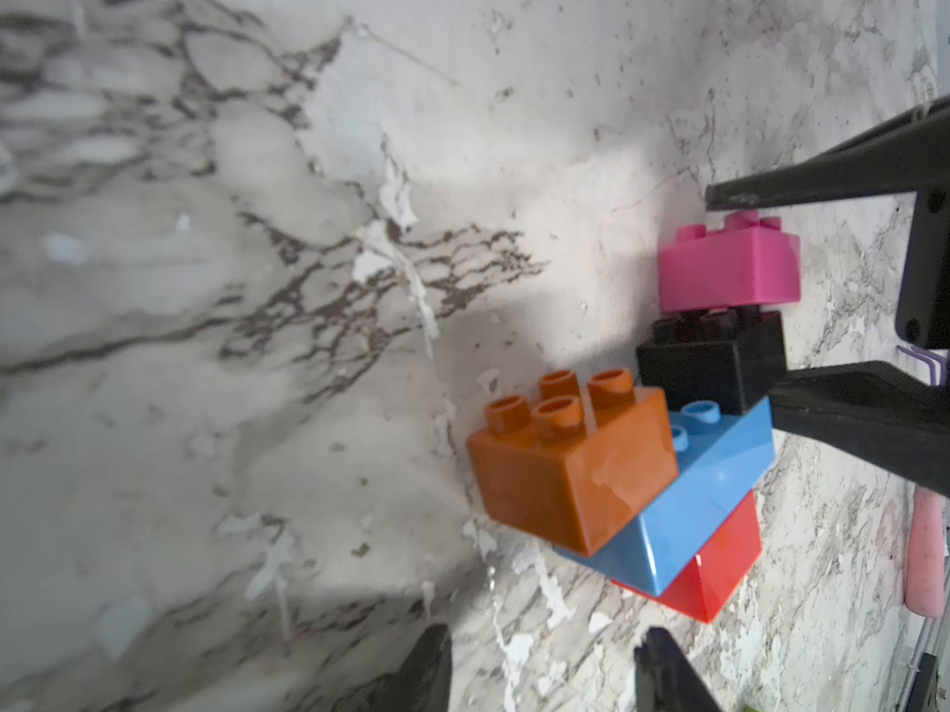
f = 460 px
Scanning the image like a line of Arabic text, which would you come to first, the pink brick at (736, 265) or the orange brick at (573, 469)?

the pink brick

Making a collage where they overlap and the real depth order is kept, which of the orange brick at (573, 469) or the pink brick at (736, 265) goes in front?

the orange brick

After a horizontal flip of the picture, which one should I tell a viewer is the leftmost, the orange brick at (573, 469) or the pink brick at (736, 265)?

the pink brick

